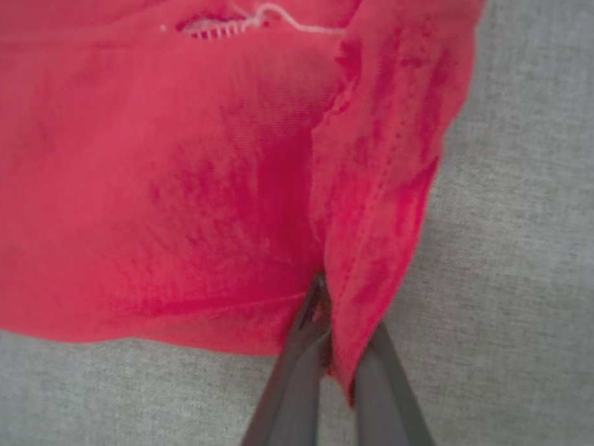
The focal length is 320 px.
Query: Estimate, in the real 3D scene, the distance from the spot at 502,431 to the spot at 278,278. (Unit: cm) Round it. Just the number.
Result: 8
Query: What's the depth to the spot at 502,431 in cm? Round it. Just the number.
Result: 9
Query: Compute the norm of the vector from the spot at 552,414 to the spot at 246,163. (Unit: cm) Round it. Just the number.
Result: 12
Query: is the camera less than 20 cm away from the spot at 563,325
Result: yes
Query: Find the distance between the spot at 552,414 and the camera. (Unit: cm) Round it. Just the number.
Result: 8
